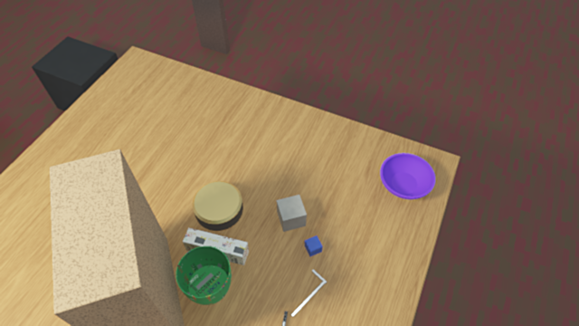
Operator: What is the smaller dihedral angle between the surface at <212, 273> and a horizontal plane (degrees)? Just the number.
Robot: 0
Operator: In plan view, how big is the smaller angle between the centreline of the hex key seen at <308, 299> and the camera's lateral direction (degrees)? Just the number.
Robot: 46
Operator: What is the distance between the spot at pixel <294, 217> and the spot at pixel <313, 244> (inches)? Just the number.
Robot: 2.1
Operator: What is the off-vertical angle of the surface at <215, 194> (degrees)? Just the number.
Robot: 90
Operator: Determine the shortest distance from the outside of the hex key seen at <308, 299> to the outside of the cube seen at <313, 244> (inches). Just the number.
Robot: 0.9
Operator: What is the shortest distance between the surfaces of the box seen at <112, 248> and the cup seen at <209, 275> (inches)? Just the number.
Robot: 0.4
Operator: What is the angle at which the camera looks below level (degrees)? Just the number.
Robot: 54
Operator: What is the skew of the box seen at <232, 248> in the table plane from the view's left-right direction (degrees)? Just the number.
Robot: 15
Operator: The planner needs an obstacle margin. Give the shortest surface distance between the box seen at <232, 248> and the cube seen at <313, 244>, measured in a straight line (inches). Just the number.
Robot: 3.7
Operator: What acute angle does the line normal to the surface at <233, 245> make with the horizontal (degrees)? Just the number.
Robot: 90
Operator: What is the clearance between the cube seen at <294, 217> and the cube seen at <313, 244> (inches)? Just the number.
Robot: 1.3
